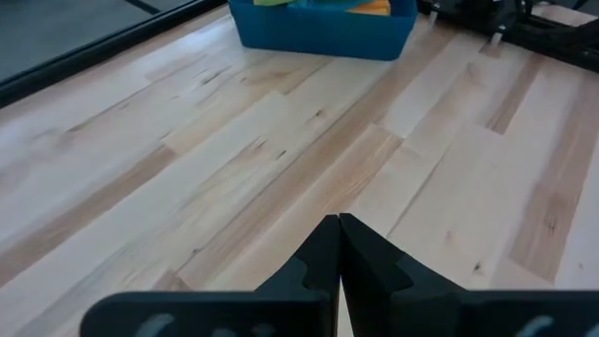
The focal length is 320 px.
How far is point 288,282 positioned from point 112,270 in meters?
0.263

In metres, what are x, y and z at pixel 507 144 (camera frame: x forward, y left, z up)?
(0.358, -0.238, 0.028)

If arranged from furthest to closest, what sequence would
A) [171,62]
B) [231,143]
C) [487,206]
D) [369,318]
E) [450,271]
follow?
[171,62]
[231,143]
[487,206]
[450,271]
[369,318]

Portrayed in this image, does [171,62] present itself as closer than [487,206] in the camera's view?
No

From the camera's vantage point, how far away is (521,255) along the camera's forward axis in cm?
27.4

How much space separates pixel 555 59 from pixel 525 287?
1.277 feet

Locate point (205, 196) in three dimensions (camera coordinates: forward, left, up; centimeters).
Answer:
(31.2, 9.2, -2.7)

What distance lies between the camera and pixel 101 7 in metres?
2.306

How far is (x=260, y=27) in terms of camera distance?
0.443 meters

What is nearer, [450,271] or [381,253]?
[381,253]

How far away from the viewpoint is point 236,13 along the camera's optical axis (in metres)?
0.433

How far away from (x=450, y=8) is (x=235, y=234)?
1.601ft

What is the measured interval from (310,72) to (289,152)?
148 mm

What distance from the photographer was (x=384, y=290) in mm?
60

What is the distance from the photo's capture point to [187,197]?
31.1 centimetres

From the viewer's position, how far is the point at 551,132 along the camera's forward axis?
37.1 cm

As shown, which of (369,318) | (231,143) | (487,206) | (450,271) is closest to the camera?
(369,318)

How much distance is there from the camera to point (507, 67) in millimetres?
453

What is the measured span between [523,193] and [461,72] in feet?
0.677

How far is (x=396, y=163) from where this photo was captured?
1.116ft

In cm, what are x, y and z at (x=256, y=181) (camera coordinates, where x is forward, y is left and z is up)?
(32.4, 4.4, -1.4)

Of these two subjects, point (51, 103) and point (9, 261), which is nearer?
point (9, 261)

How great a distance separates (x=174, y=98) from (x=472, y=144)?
14.27 inches
